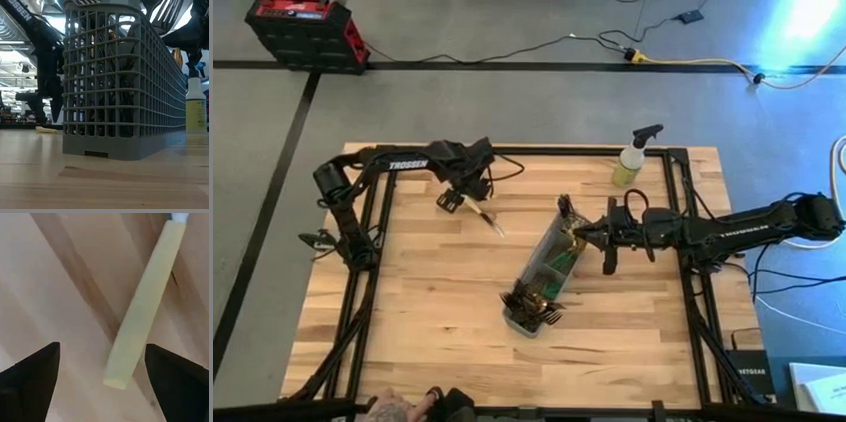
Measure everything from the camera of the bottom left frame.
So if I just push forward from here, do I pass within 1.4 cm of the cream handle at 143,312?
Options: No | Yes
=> No
